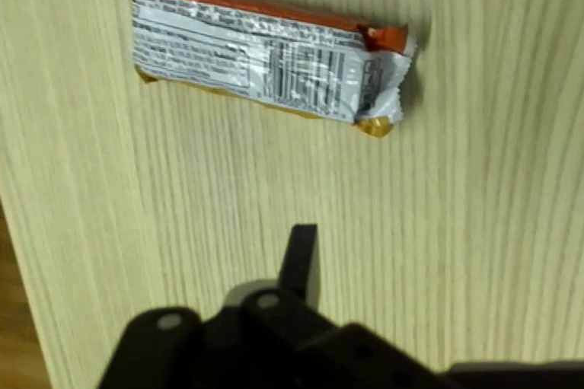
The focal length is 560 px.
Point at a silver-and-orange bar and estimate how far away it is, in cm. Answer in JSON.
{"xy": [268, 54], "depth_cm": 21.0}
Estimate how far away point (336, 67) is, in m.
0.206
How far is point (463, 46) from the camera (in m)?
0.217
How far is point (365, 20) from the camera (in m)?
0.209
